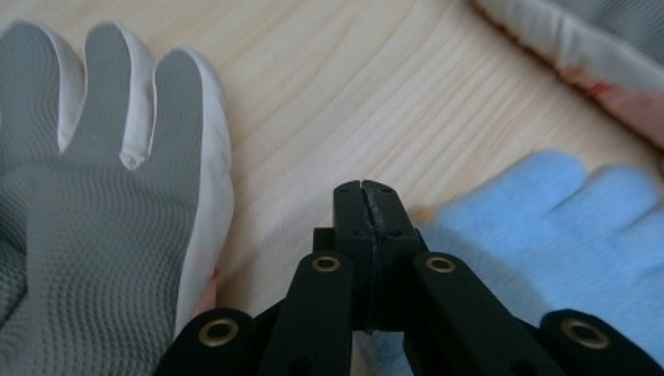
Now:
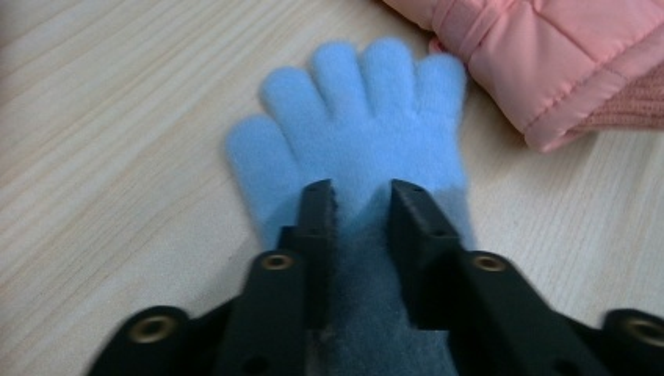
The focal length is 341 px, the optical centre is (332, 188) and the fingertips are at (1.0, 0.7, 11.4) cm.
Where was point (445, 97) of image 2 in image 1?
out of view
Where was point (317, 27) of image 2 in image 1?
[530, 133]
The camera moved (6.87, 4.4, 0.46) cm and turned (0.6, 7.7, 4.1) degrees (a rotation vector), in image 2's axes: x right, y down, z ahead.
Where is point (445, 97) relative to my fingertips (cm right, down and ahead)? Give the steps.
In image 1: out of view, so can't triangulate
Depth: about 11.6 cm
Right of the camera = (x - centre x) * depth / focal length = (445 - 332) * 11.6 / 341 = 3.8 cm
Down from the camera = (y - centre y) * depth / focal length = (97 - 188) * 11.6 / 341 = -3.1 cm
Offset = (right, down, depth) - fingertips = (3.8, -3.1, 11.6) - (1.0, 0.7, 11.4) = (2.8, -3.8, 0.2) cm
Between the fingers? no
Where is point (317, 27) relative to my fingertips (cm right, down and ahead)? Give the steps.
In image 1: (530, 133)
Lens distortion: small
Corrected for the turn = (530, 133) rotated by (-0.6, -7.7, -4.1) degrees = (469, 129)
Disparity in x = 469 - 317 = 152 px
Pixels from centre = 469 - 332 = 137 px
Depth = (focal length * move right - pixels from centre * move ahead) / disparity = (341 * 6.87 - 137 * 0.46) / 152 = (2342.67 - 63.02) / 152 = 2279.65 / 152 = 15.0 cm
Right of the camera = (x - centre x) * depth / focal length = (317 - 332) * 15.0 / 341 = -0.7 cm
Down from the camera = (y - centre y) * depth / focal length = (27 - 188) * 15.0 / 341 = -7.1 cm
Offset = (right, down, depth) - fingertips = (-0.7, -7.1, 15.0) - (1.0, 0.7, 11.4) = (-1.7, -7.8, 3.6) cm
Between the fingers? no
